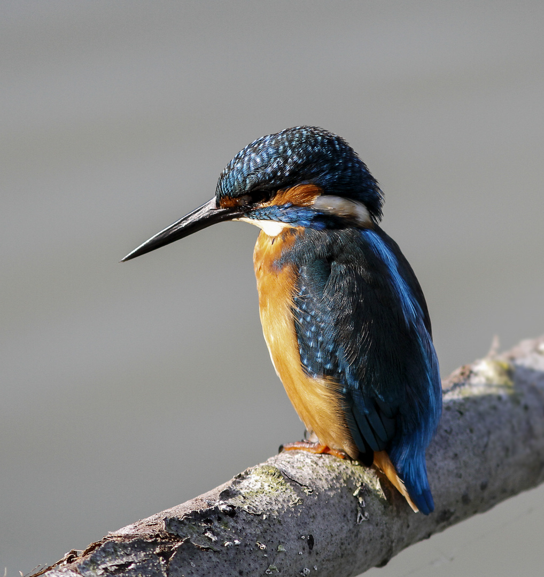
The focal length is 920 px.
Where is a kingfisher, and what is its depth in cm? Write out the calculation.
Position in the image: (333, 302)
Opposite edges: (261, 138), (426, 513)
Size in pixels = sqrt((426 - 261)**2 + (513 - 138)**2) = 410 px
Actual size ~ 12.8 cm
Depth = focal length * actual size / size in pixels = 920 * 12.8 / 410 = 28.7 cm
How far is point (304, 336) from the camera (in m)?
0.286
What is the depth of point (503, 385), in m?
0.345
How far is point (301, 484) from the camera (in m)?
0.269
